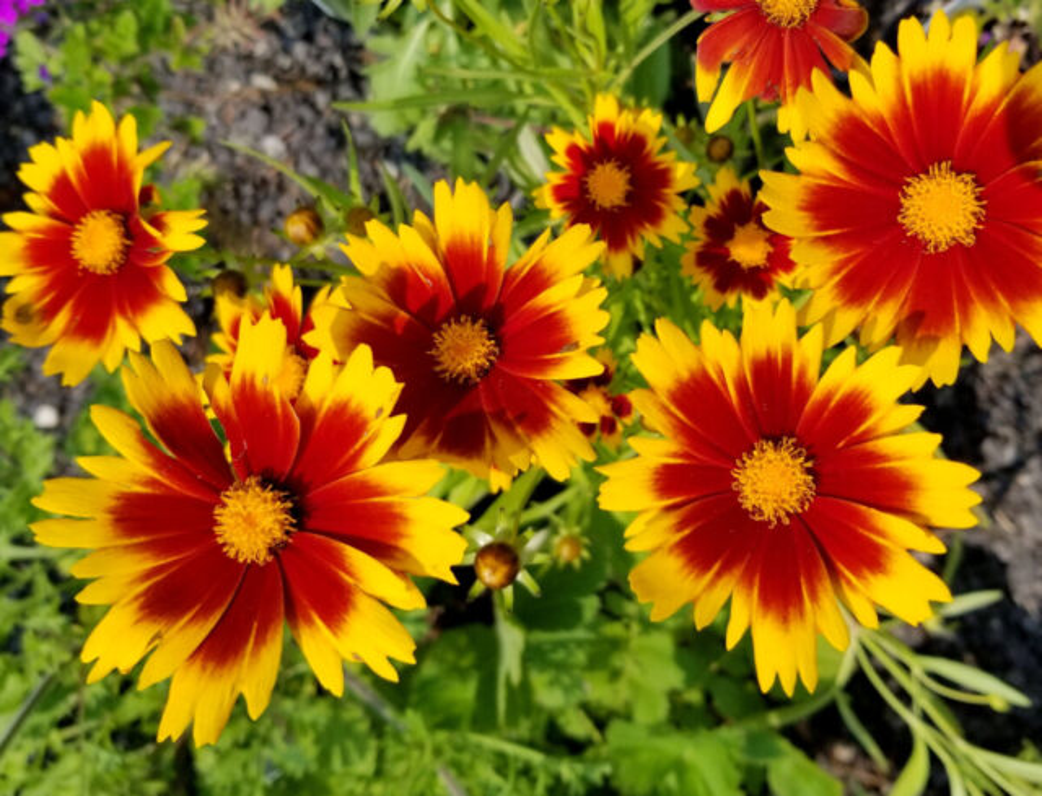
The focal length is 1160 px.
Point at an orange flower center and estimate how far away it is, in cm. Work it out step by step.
Location: (941, 207)
Edge pixels: (914, 176), (972, 244)
Size in pixels = √((972 − 914)² + (244 − 176)²) = 89 px
Physical size ≈ 1.1 cm
Distance = focal length × physical size / size in pixels = 1160 × 1.1 / 89 = 14.3 cm
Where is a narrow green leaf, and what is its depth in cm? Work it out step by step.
Location: (442, 101)
Edge pixels: (332, 104), (552, 103)
Size in pixels = √((552 − 332)² + (104 − 103)²) = 220 px
Physical size ≈ 3.3 cm
Distance = focal length × physical size / size in pixels = 1160 × 3.3 / 220 = 17.4 cm
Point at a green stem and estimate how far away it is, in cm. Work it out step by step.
Location: (652, 48)
Edge pixels: (608, 87), (700, 12)
Size in pixels = √((700 − 608)² + (87 − 12)²) = 119 px
Physical size ≈ 1.6 cm
Distance = focal length × physical size / size in pixels = 1160 × 1.6 / 119 = 15.6 cm
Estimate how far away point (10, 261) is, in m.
0.17
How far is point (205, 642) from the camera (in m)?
0.14
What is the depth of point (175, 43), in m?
0.26
